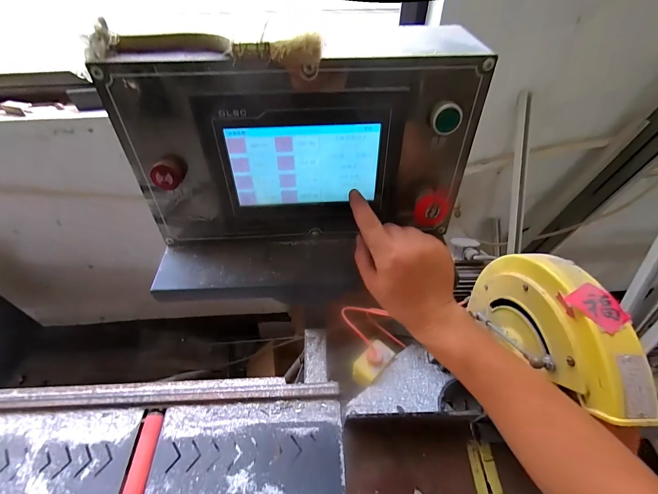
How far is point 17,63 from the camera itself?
29.36 inches

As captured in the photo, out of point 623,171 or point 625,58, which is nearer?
point 625,58

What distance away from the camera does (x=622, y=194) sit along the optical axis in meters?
0.828

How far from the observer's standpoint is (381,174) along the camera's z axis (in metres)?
0.337

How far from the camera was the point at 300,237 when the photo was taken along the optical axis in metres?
0.399

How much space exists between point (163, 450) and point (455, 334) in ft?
2.308

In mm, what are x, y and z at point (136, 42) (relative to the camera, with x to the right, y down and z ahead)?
(-172, -182, 277)

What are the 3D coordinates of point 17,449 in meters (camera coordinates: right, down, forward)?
(-0.679, 0.440, 0.667)

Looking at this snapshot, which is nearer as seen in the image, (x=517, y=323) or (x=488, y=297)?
(x=517, y=323)

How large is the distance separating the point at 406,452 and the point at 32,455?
31.36 inches

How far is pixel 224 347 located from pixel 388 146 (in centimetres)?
139.1

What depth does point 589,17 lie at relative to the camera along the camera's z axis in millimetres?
625

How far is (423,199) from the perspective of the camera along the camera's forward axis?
0.350 meters

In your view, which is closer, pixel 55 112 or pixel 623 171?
pixel 55 112

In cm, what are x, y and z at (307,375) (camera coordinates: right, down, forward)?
(-5.5, 32.9, 79.1)

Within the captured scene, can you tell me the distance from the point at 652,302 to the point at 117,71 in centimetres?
108.3

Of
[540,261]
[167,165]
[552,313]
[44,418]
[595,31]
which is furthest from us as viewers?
[44,418]

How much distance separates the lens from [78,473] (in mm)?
636

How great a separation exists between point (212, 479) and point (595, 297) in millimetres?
739

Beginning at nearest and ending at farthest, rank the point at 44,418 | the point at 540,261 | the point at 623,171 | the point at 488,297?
1. the point at 540,261
2. the point at 488,297
3. the point at 44,418
4. the point at 623,171

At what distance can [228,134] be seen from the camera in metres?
0.301

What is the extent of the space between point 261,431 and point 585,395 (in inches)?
23.75

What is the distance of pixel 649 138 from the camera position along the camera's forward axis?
739 mm
